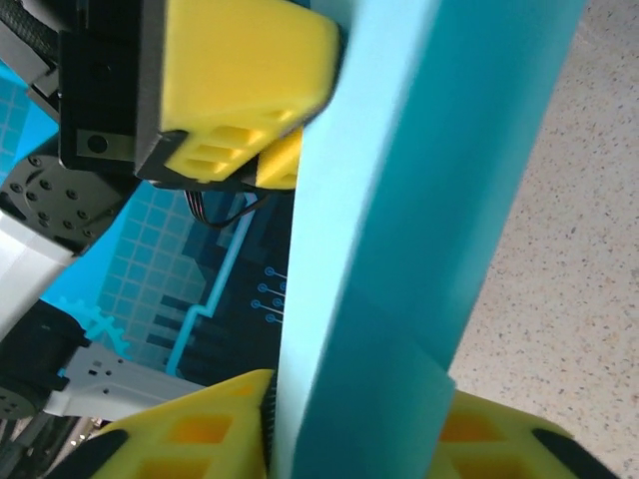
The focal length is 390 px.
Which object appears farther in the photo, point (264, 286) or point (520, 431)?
point (264, 286)

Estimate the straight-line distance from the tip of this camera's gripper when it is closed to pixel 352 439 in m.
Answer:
0.040

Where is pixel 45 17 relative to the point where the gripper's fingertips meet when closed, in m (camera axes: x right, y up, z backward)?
(-0.120, 0.132, -0.073)

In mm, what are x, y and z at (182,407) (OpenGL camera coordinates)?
(-26, -30, -72)

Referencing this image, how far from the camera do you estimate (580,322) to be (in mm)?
275

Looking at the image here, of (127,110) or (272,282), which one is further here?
(272,282)

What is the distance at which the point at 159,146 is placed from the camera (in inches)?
3.48

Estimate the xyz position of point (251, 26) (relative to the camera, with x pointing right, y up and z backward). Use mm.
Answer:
(-13, 40, -71)

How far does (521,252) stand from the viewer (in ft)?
1.150

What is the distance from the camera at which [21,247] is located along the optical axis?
0.241 meters

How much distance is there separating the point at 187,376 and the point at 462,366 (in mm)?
598

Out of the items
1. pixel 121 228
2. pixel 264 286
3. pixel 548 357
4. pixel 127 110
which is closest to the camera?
pixel 127 110

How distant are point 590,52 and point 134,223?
0.686 metres

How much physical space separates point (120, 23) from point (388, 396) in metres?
0.133

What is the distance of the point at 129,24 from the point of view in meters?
0.122

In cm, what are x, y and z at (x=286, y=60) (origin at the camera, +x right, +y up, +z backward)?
(-0.6, 3.3, -7.1)

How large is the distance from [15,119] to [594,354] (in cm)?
74.1

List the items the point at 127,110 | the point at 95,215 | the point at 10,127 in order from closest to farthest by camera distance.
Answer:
1. the point at 127,110
2. the point at 95,215
3. the point at 10,127

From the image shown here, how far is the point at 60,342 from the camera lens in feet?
1.253

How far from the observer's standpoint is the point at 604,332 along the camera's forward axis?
258 mm

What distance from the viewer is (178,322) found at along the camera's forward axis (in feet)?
2.463

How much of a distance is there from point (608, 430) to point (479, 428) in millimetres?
240

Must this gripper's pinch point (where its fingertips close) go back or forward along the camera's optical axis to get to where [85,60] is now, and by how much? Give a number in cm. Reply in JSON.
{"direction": "forward", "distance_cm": 2.8}

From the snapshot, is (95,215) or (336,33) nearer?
(336,33)

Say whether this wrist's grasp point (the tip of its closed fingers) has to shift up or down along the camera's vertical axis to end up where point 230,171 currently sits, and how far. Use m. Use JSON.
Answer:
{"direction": "up", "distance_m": 0.055}

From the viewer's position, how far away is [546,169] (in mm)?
360

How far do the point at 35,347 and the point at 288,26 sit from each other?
419mm
